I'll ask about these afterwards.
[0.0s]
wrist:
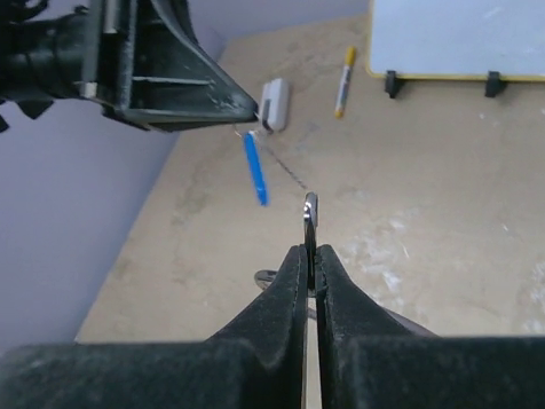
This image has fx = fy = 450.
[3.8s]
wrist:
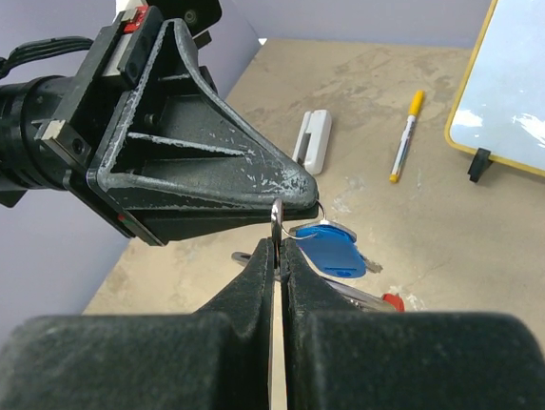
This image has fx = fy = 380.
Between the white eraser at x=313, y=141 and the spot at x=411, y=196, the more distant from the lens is the white eraser at x=313, y=141.
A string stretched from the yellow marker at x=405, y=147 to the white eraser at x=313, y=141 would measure 12.9 cm.
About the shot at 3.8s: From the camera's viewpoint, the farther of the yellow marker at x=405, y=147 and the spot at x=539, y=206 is the yellow marker at x=405, y=147.
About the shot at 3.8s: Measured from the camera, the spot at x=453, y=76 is 50.7 cm away.
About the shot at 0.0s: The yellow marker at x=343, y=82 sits 70.7 cm from the camera.
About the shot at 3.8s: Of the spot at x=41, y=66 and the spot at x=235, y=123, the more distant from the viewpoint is the spot at x=41, y=66.
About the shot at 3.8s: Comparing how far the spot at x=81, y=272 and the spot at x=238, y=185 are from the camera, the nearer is the spot at x=238, y=185.
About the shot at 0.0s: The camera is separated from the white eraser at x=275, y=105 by 75.7 cm.
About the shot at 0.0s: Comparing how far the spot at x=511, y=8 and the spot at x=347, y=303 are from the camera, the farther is the spot at x=511, y=8.
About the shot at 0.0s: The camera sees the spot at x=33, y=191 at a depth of 80.0 cm.
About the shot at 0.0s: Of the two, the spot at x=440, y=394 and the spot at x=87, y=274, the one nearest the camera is the spot at x=440, y=394.
